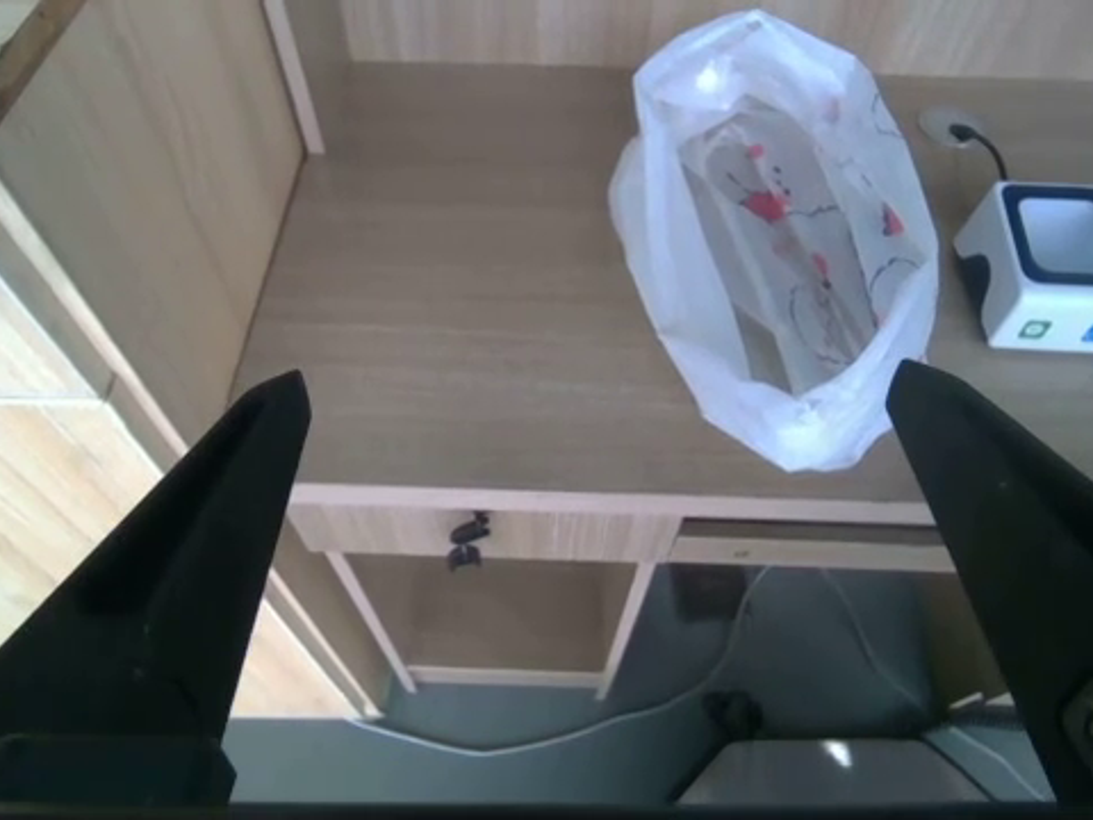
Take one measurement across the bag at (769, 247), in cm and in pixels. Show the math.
True span: about 19.1 cm
Endpoints: (641, 297), (921, 189)
Span in pixels = sqrt((921 - 641)^2 + (297 - 189)^2) = 300 px
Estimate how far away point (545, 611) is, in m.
1.06
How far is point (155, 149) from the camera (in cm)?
41.2
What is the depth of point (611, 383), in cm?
52.8
